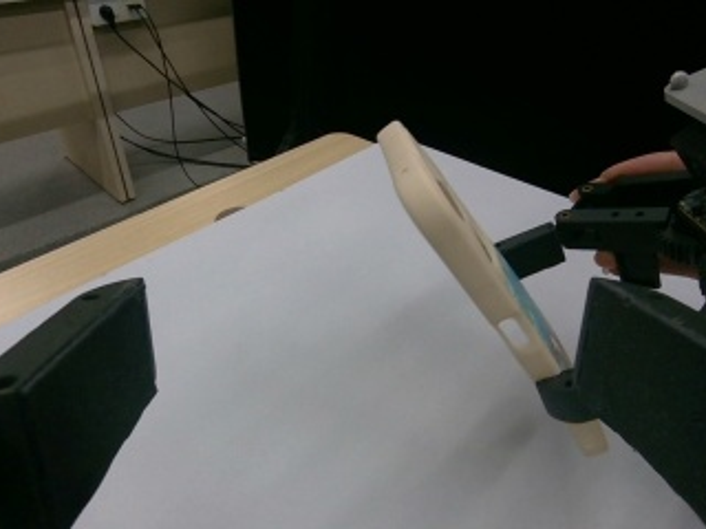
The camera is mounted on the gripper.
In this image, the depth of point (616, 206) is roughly 0.246 m.
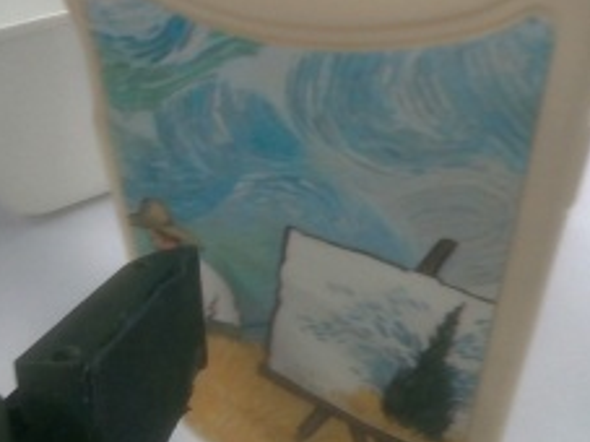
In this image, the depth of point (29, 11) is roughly 0.328 m.
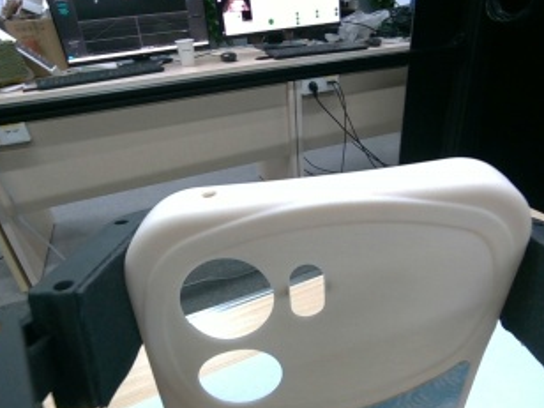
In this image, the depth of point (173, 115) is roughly 1.480 m.
